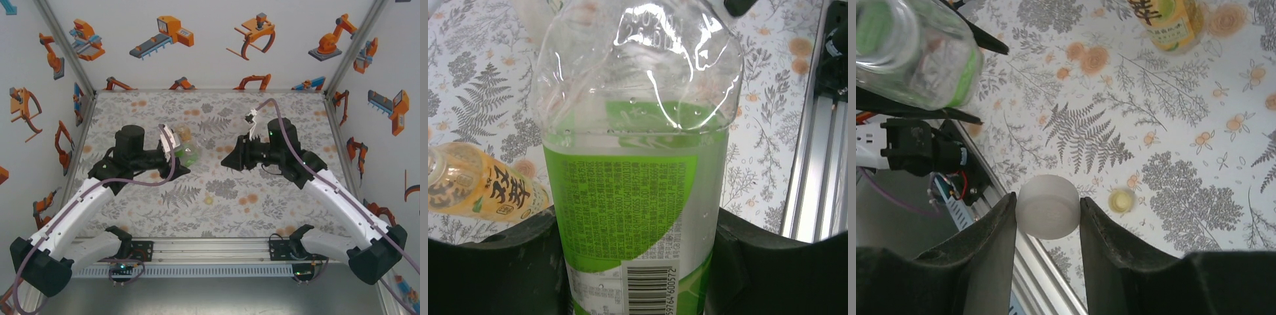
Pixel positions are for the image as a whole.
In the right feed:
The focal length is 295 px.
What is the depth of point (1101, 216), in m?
0.111
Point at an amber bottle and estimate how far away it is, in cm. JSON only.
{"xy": [1164, 12], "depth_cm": 29.2}
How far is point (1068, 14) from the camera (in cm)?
48.8
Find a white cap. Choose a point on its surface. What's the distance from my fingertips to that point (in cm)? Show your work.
Where the fingertips would meet: at (1048, 201), depth ≈ 14.9 cm
White cap: at (1047, 205), depth ≈ 13.7 cm
Forward = object depth − fingertip depth = 13.7 − 14.9 = -1.2 cm
Right of the fingertips ≈ 0.0 cm
Down from the fingertips ≈ 0.1 cm
Distance = √(forward² + right² + down²) = √((-1.2)² + 0.0² + 0.1²) = 1.2 cm
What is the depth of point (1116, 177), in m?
0.395
